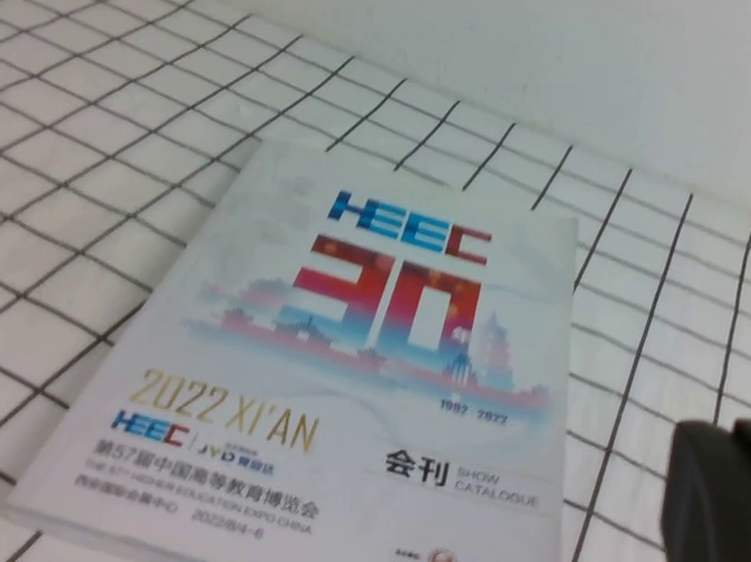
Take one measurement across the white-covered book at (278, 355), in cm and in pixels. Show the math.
Physical span: about 23.1 cm
Edges: (116, 347), (566, 370)
Span in pixels = sqrt((566 - 116)^2 + (370 - 347)^2) = 451 px
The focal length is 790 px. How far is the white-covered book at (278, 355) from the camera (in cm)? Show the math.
Distance from the camera = focal length * physical span / span in pixels = 790 * 23.1 / 451 = 40.5 cm
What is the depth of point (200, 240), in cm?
43.8
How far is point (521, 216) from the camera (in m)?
0.53
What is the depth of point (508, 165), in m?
0.59
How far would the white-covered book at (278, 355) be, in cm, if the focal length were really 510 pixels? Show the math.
Distance from the camera = focal length * physical span / span in pixels = 510 * 23.1 / 451 = 26.1 cm
